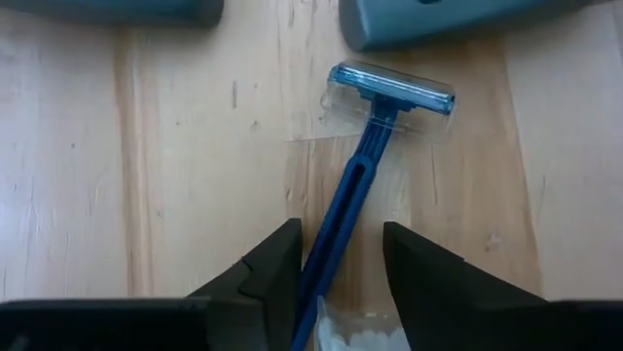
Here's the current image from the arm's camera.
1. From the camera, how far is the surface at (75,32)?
11.1 cm.
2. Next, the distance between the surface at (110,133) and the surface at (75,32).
3.9 cm.
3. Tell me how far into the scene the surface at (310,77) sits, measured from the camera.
11.0 cm.
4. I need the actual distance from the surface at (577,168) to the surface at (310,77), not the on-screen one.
9.8 cm.
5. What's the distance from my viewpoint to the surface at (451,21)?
9.3 cm.
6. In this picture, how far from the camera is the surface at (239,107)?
10.9 cm.
